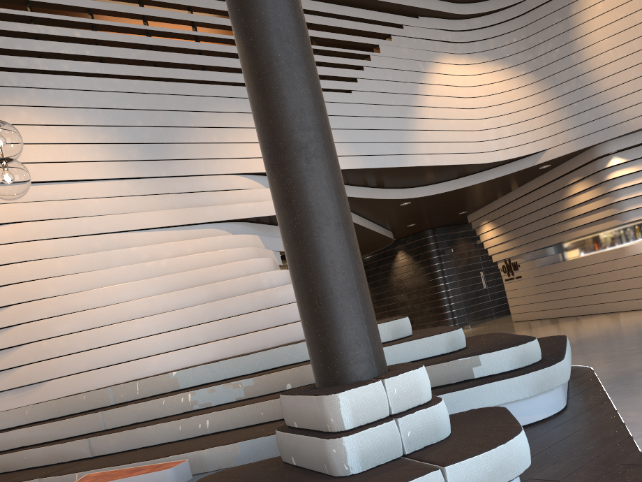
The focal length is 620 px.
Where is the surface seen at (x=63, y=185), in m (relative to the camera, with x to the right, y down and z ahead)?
(-2.43, -0.52, 5.89)

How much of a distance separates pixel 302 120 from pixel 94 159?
12.2 feet

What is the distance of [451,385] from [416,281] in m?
12.0

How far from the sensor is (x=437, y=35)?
395 inches

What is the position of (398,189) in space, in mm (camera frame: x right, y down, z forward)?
(1284, -832, 10372)

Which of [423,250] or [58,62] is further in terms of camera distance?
[423,250]

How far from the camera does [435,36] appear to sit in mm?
10016

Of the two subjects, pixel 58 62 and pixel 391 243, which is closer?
pixel 58 62

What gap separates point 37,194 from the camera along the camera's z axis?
572 centimetres

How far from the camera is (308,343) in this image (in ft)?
10.0

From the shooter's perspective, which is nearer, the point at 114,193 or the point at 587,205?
the point at 114,193

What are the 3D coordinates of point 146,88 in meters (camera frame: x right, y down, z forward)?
(-1.84, -1.58, 6.68)

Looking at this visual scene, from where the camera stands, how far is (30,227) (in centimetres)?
559

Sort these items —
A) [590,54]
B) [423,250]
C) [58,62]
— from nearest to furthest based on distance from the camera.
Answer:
[58,62] < [590,54] < [423,250]

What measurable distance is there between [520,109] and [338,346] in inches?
331

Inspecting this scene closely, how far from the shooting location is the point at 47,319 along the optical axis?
17.7ft

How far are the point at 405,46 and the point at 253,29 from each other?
6.85 metres

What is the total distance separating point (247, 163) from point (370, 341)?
4.60 metres

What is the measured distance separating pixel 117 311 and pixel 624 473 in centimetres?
428

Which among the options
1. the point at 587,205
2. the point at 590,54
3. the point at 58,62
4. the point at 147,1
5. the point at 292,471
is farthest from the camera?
the point at 587,205

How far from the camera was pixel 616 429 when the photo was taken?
3612 millimetres

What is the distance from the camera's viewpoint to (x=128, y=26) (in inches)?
266

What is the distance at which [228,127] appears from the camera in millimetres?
7222
